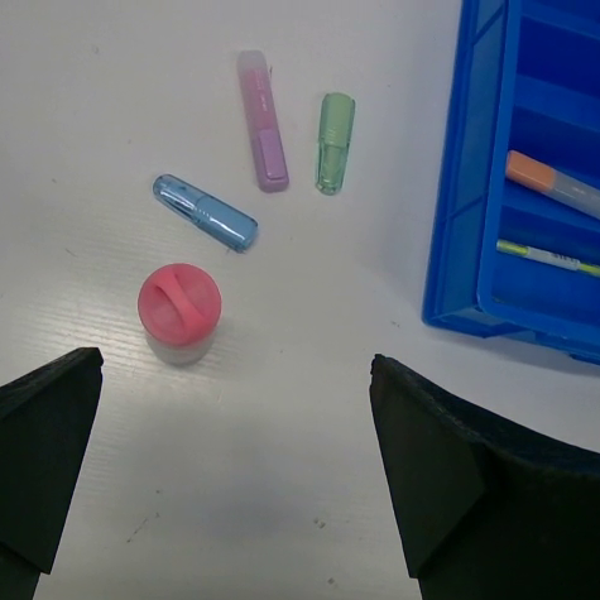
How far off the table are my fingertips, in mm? 217
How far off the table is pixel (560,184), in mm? 22
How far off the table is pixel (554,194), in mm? 17
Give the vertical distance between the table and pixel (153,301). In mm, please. 126
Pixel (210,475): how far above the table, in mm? 0
